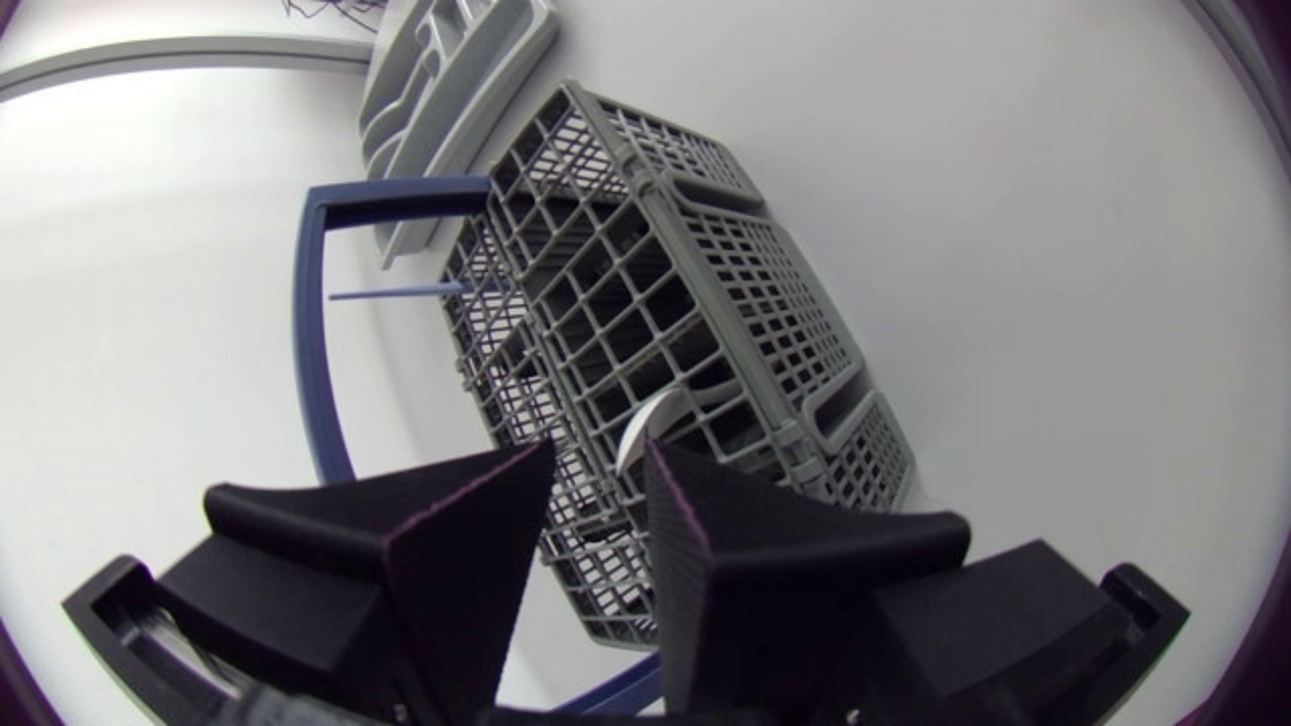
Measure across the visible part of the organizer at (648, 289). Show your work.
Real size ≈ 17.7 cm
Opposite edges: (491, 432), (800, 254)
Size in the image = √((800 − 491)² + (432 − 254)²) = 357 px
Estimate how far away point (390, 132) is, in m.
0.533
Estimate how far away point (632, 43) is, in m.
0.280
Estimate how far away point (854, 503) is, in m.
0.137
